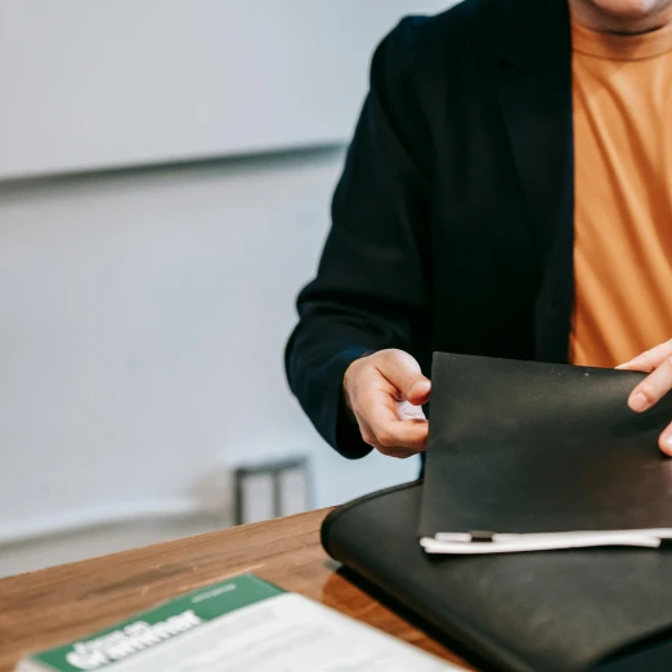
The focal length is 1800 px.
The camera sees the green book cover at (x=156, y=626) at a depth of 46.9 inches.
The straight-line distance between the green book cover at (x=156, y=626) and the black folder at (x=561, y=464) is 12.4 inches.
